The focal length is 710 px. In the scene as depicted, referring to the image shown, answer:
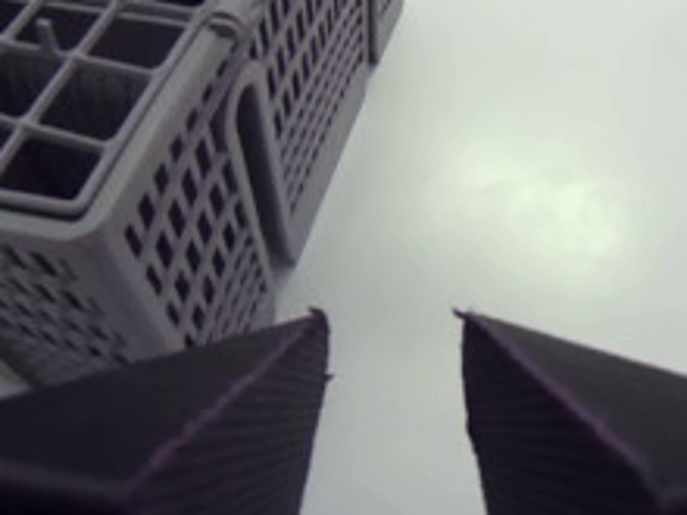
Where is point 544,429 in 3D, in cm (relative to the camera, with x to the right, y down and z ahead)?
(2.0, 1.8, 6.9)

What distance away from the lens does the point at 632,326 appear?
21.8 centimetres

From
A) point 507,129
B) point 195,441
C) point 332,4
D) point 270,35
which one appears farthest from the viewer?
point 507,129

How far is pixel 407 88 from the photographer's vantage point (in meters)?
0.28

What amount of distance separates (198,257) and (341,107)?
0.353 feet

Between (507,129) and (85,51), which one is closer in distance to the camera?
(85,51)

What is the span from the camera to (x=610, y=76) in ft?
0.90

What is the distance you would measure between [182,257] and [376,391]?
0.09 metres

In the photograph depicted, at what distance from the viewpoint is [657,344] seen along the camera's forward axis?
21.3cm

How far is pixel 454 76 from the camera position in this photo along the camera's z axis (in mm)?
278

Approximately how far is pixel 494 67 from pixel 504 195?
66 millimetres

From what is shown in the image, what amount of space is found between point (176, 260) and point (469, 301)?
0.375 ft

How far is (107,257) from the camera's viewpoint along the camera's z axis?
115 millimetres

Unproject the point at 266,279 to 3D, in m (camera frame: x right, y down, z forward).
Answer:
(-0.023, 0.007, 0.210)

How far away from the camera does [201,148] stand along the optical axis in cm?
14.1

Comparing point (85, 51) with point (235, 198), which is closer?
point (85, 51)

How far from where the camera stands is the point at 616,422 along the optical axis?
2.23 inches

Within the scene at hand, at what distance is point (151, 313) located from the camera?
136 mm

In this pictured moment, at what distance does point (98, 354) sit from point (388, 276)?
10.5 cm

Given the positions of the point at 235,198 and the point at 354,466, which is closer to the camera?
the point at 235,198

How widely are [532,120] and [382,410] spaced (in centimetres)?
12.9

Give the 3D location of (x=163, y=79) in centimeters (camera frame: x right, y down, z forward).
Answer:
(-3.3, -3.1, 12.3)

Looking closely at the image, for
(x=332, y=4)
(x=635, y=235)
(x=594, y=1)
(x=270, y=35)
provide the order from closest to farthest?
1. (x=270, y=35)
2. (x=332, y=4)
3. (x=635, y=235)
4. (x=594, y=1)
